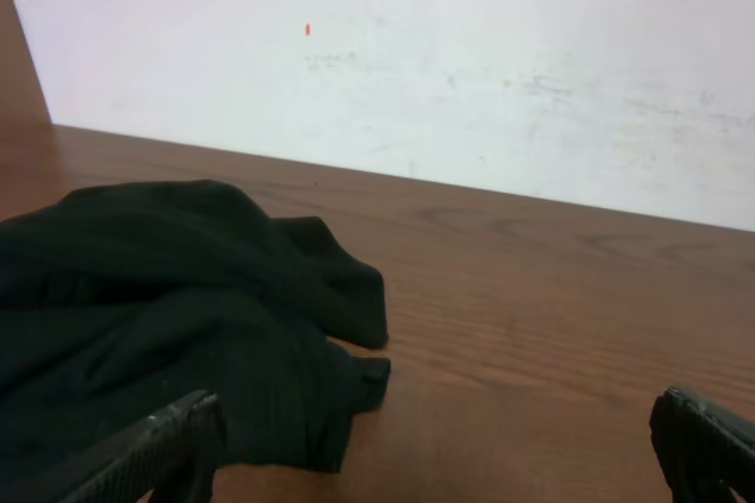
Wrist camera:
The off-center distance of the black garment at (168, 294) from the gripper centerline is 172 millimeters to the left.
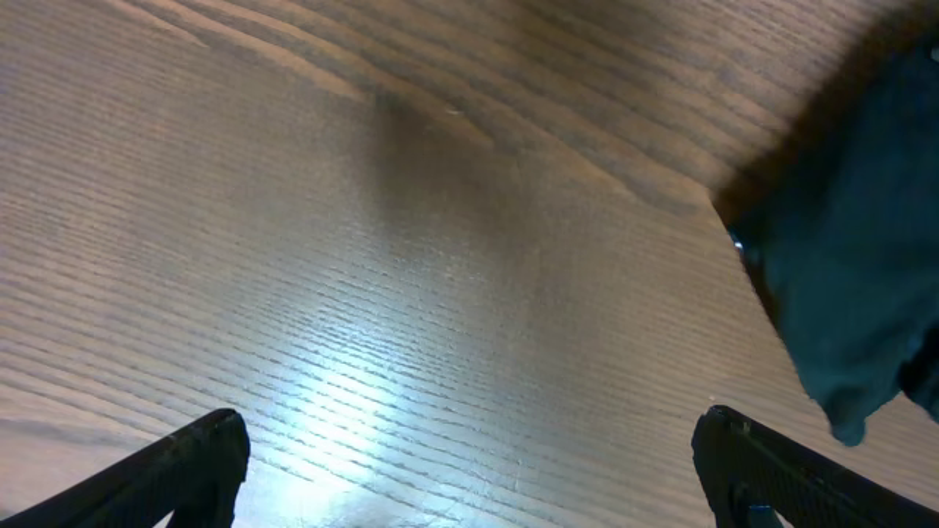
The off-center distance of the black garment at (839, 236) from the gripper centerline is 182 millimeters to the right.
